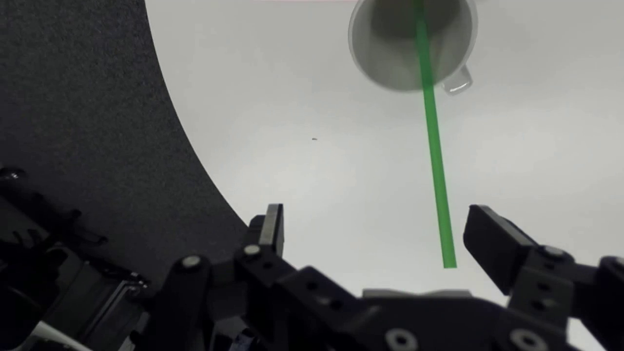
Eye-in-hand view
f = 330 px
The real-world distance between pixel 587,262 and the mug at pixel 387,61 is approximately 0.428 m.
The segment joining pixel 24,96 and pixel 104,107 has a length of 0.549 m.
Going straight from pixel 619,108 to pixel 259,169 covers 0.441 m.
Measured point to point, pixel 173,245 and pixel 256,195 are 2.256 m apart.
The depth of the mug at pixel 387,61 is 0.283 m.
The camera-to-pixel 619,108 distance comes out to 0.323 m.
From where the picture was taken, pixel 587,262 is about 0.463 m away.
